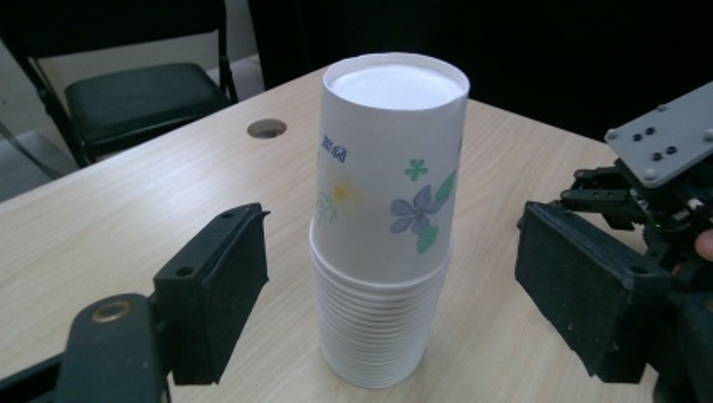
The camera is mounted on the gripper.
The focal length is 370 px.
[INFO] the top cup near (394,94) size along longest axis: 100mm
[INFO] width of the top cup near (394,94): 55mm
